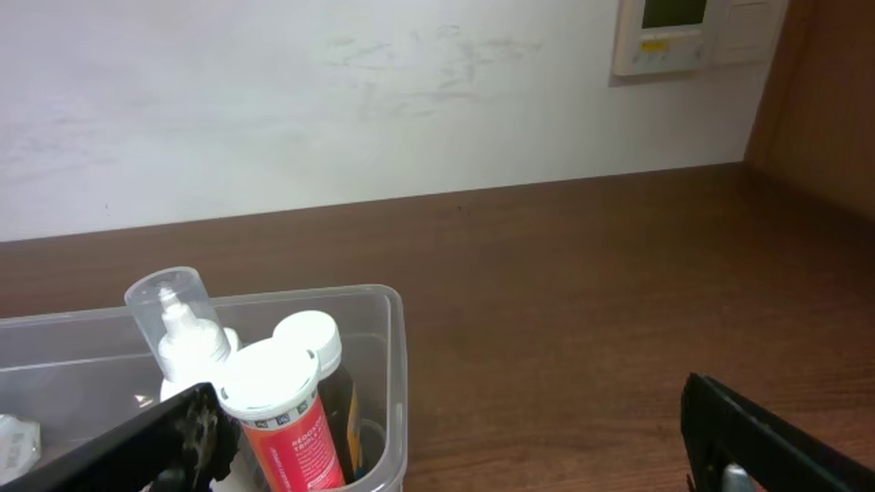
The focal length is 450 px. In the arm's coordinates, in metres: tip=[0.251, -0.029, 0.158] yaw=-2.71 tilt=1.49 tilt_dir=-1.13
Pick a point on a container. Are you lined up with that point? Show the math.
Container: at (79, 373)
Where the gripper would land, going straight down: below the picture
Error right in the picture ≈ -0.227 m
Error up in the picture ≈ 0.130 m
Picture right, in the arm's axes = (cos(yaw), sin(yaw)) = (cos(-2.71), sin(-2.71)) = (-0.908, -0.418)
Picture up, in the arm's axes = (-sin(yaw), cos(yaw)) = (0.418, -0.908)
Move = error right · picture right + error up · picture up = -0.227 · (-0.908, -0.418) + 0.130 · (0.418, -0.908) = (0.260, -0.023) m
Goal = tip + move = (0.251, -0.029) + (0.260, -0.023) = (0.511, -0.052) m
Length of the move = √(0.260² + (-0.023)²) = 0.261 m
Lined up (within 0.02 m)? 0.261 ≥ 0.02, so no
